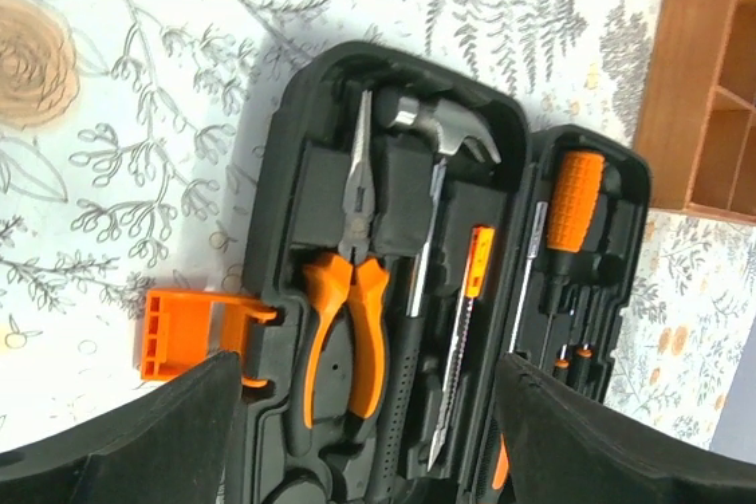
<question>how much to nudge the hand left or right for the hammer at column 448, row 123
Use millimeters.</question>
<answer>37 millimeters to the right</answer>
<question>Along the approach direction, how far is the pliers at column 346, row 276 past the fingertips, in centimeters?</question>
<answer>roughly 7.1 centimeters</answer>
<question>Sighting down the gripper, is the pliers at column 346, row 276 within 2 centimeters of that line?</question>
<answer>no</answer>
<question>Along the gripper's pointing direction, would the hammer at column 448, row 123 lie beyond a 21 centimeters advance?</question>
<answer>no</answer>
